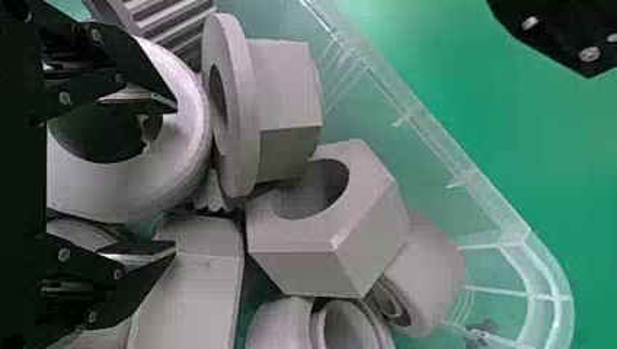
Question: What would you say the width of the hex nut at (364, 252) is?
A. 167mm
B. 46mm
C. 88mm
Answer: C

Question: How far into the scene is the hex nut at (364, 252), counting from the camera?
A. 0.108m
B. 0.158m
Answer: B

